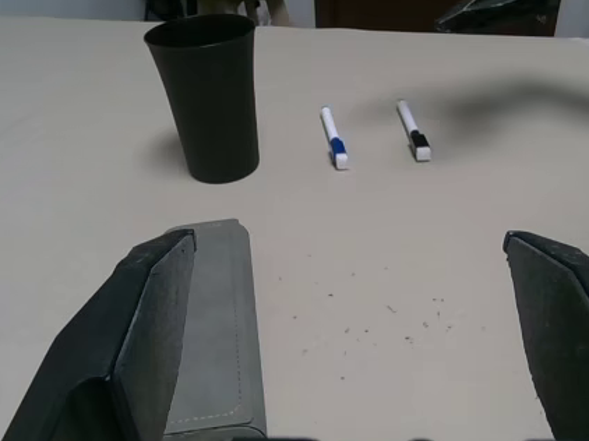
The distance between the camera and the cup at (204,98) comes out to 39.1 centimeters.
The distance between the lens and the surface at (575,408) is 8.8 centimeters.
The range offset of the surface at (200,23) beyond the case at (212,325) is 14.7 centimeters.
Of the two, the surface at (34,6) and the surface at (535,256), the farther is the surface at (34,6).
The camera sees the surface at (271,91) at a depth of 58.6 centimeters.
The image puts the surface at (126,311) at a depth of 9.0 centimeters.
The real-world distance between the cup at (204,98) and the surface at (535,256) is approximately 32.2 centimeters.
